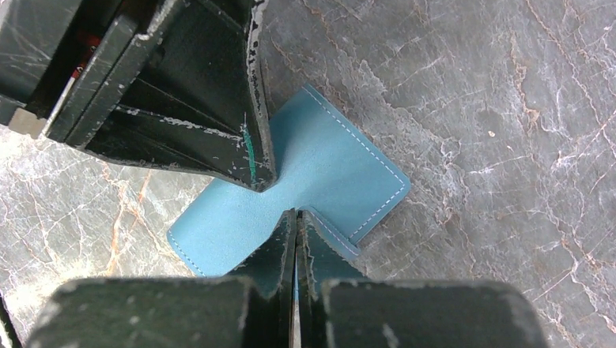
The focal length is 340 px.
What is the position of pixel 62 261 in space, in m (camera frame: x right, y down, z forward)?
(-0.146, 0.052, 0.197)

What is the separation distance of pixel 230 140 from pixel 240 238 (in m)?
0.055

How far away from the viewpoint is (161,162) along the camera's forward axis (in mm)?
123

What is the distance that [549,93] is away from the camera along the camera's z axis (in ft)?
0.583

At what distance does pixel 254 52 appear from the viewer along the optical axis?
0.309ft

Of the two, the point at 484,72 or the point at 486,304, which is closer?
the point at 486,304

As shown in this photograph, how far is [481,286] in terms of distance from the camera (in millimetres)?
33

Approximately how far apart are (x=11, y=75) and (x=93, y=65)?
2.0 cm

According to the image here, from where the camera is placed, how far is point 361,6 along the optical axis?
17.7 cm

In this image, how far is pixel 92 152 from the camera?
10.3 centimetres

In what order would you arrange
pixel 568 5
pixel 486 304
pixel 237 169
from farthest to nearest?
pixel 568 5, pixel 237 169, pixel 486 304

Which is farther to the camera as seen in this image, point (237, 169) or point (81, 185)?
point (81, 185)

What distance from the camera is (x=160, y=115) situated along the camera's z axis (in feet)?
0.351

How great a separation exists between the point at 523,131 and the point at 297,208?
12.5cm

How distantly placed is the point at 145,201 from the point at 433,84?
171 millimetres

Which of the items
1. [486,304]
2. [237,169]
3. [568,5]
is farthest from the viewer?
[568,5]

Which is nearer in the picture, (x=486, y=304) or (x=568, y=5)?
(x=486, y=304)

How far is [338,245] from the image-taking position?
0.157 metres

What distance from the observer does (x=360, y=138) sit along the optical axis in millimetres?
158

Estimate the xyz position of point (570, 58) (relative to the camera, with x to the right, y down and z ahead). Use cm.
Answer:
(13.3, -5.8, 17.6)

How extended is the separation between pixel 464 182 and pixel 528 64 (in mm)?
68

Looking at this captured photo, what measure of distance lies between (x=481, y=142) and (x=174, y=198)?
170 millimetres

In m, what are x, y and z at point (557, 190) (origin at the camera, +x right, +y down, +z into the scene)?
(0.132, 0.009, 0.182)
